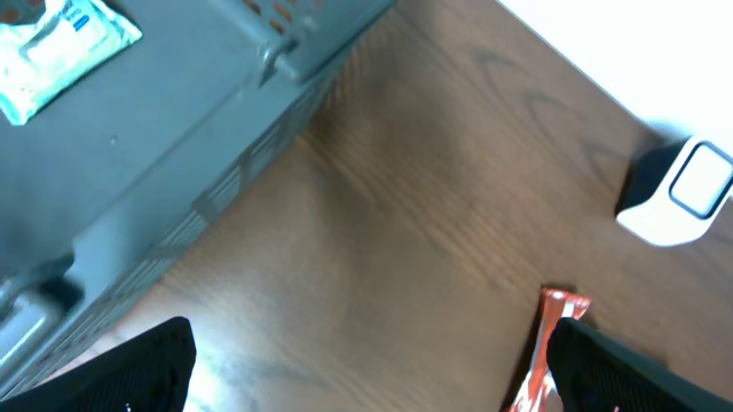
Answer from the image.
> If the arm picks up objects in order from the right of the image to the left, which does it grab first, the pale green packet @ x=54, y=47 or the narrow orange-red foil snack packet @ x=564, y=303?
the narrow orange-red foil snack packet
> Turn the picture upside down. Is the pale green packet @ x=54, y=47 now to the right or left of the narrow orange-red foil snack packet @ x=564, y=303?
right
